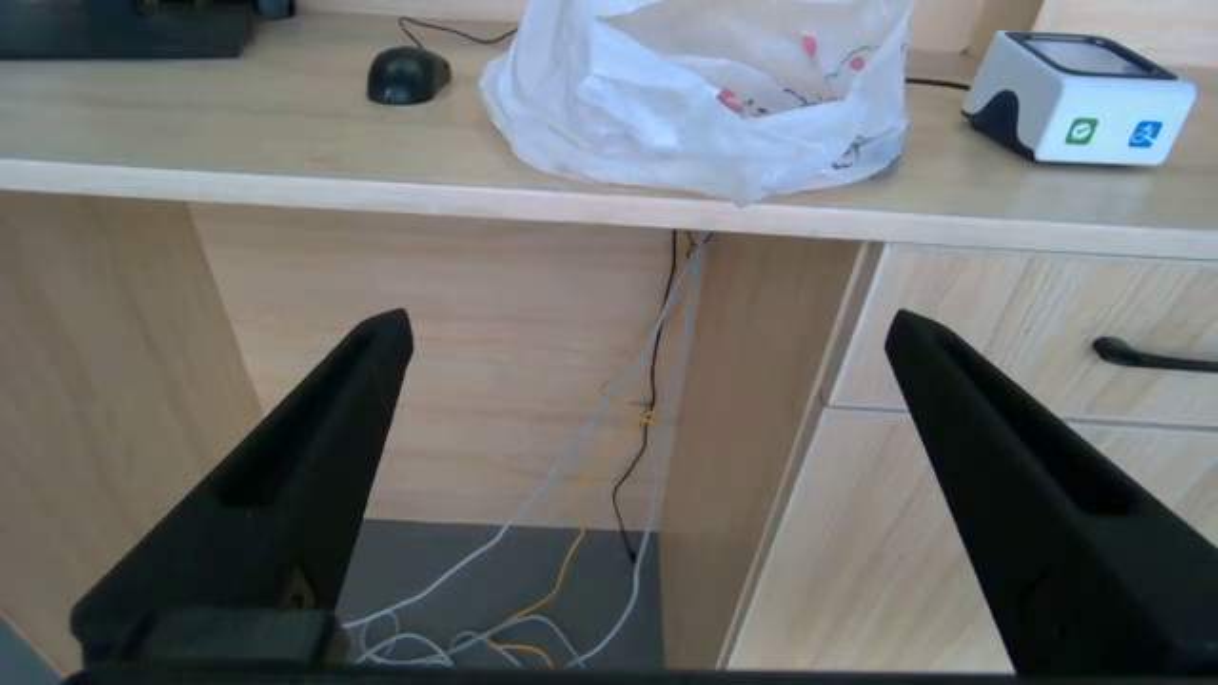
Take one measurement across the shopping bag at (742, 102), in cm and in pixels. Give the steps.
Actual size ≈ 27.2 cm
Edge pixels: (484, 102), (904, 102)
Size in the image = 904 − 484 = 420 px
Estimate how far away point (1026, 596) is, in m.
0.089
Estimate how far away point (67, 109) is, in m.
0.425
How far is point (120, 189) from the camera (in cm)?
35.4
